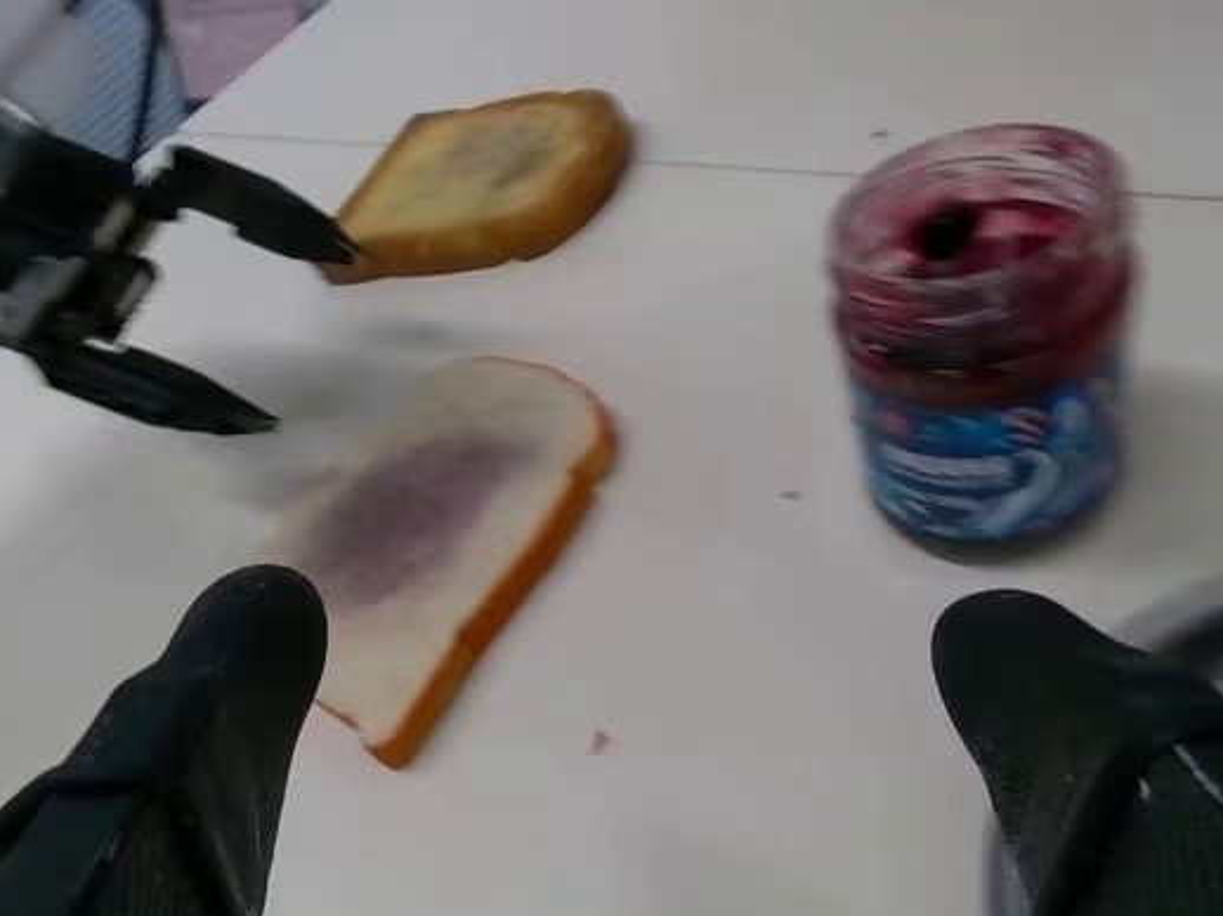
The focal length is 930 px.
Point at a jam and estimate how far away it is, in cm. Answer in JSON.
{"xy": [980, 249], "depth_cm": 18.6}
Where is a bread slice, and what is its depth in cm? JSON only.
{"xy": [435, 525], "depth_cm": 29.5}
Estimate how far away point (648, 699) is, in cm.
23.6
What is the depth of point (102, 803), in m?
0.06
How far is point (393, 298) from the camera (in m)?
0.42
